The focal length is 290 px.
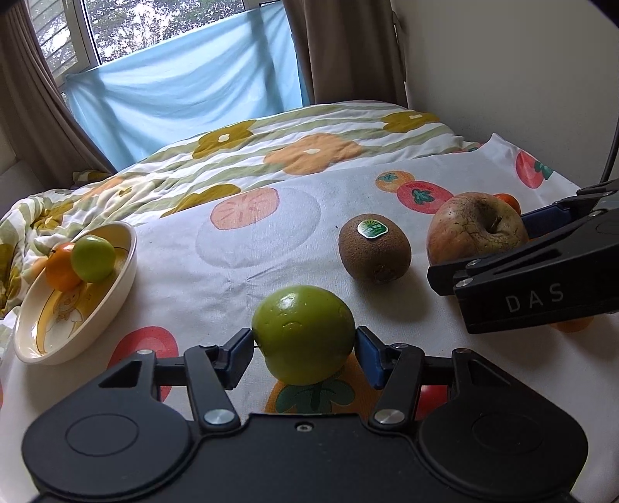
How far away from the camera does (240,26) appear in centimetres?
105.8

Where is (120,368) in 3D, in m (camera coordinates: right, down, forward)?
(-0.062, 0.034, 0.079)

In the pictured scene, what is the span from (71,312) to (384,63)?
1.558 m

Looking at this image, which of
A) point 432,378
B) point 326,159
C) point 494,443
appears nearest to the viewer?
point 494,443

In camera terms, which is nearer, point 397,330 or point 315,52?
point 397,330

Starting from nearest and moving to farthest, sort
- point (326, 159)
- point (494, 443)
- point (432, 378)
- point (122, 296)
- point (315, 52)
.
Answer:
point (494, 443), point (432, 378), point (122, 296), point (326, 159), point (315, 52)

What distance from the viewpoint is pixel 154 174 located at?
3.207 feet

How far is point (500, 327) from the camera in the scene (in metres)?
0.084

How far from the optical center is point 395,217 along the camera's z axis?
256 millimetres

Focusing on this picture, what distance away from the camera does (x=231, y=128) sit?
3.616 feet

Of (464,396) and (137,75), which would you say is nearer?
(464,396)

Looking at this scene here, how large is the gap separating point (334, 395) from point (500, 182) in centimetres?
29.4

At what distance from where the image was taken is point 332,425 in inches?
2.37

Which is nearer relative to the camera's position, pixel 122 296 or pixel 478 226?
pixel 478 226

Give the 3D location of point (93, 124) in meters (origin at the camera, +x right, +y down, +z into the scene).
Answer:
(-1.221, -0.833, 1.183)

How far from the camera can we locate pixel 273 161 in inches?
31.74

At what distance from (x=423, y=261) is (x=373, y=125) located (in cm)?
87.5

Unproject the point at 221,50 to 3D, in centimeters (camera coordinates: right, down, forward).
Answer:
(-42.8, -112.3, 113.4)

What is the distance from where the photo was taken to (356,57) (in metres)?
1.132

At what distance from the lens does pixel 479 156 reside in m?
0.315

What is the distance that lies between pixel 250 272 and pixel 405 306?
12.7 cm

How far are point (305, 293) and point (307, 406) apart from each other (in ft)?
0.224

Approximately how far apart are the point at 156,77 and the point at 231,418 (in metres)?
1.689
